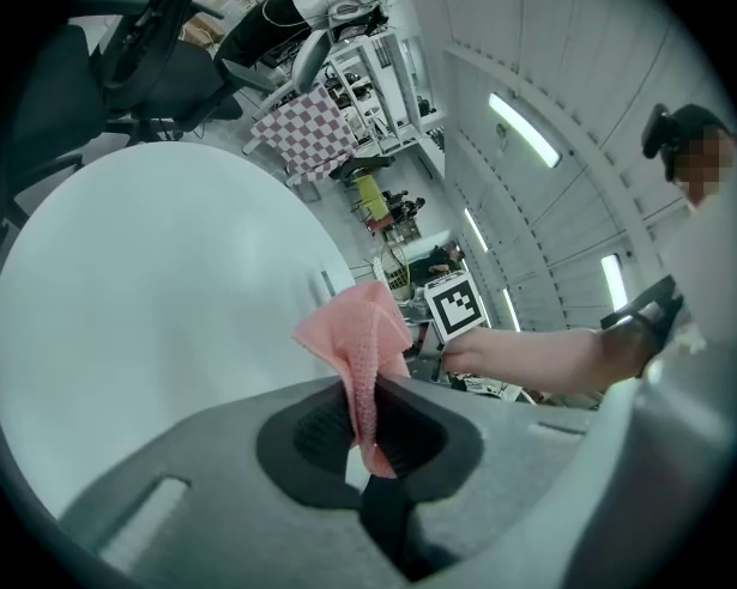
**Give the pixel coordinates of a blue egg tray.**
I don't see the blue egg tray anywhere in the frame.

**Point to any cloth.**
(362, 345)

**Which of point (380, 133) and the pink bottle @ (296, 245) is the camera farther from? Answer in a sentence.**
I can't find the pink bottle in this picture.

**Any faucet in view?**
no

